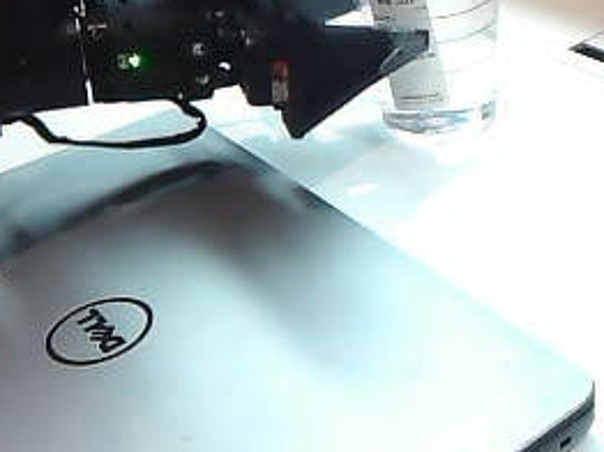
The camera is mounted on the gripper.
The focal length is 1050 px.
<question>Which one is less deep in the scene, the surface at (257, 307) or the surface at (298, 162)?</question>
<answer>surface at (257, 307)</answer>
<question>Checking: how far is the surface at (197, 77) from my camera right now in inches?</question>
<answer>19.5</answer>
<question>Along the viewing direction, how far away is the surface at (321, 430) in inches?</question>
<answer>14.3</answer>
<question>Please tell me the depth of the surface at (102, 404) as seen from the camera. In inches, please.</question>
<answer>15.6</answer>
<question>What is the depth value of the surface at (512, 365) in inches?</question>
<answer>14.6</answer>
